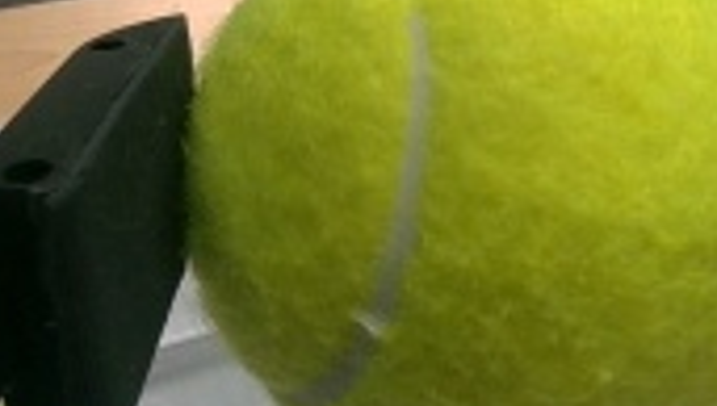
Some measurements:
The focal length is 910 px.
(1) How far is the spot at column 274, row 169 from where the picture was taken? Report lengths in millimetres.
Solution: Roughly 90 mm.
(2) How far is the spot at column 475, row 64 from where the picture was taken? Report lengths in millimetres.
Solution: Roughly 80 mm.
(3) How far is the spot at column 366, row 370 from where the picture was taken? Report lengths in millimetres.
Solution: Roughly 88 mm.
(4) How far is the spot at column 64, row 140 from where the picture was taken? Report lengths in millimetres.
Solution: Roughly 84 mm.
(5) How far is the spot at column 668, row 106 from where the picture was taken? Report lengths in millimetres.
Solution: Roughly 80 mm.
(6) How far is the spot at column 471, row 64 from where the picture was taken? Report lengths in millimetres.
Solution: Roughly 80 mm.
